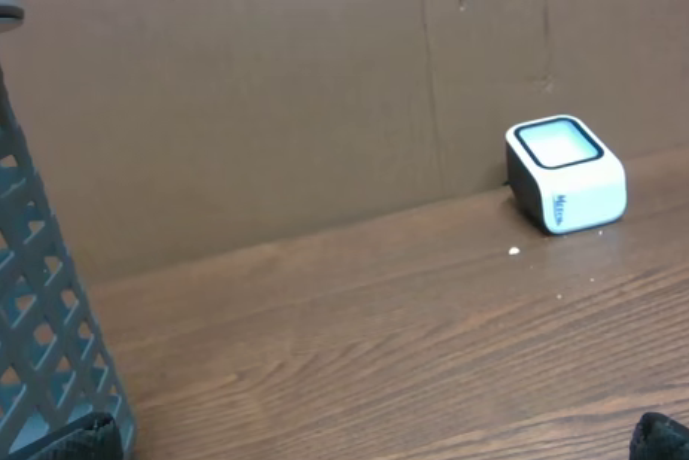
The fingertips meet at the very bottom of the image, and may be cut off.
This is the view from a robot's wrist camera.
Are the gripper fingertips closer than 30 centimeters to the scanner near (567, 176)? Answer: No
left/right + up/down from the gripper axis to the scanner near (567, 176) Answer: 19.7 centimeters right, 5.5 centimeters down
